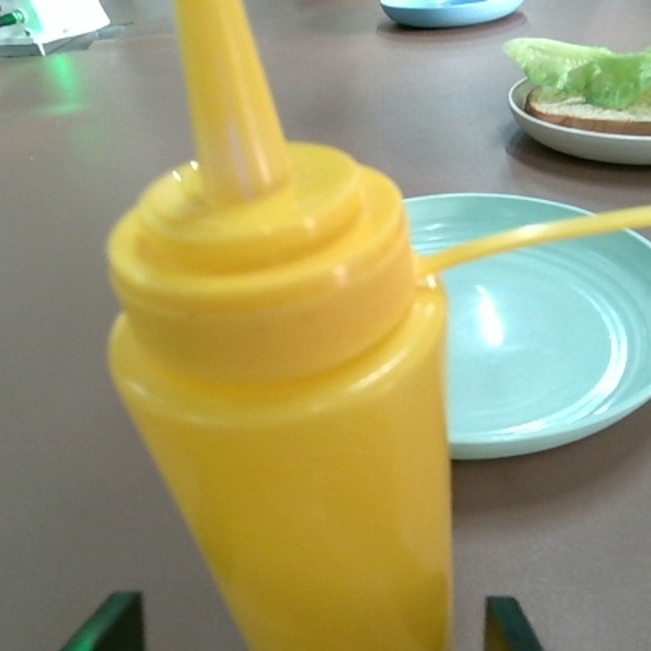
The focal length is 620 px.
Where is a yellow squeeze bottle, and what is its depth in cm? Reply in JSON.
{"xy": [277, 351], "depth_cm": 7.3}
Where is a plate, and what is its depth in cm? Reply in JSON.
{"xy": [568, 331], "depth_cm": 28.2}
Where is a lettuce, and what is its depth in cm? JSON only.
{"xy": [610, 79], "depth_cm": 46.2}
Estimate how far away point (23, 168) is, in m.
0.53
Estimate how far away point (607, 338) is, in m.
0.27
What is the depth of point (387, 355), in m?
0.08
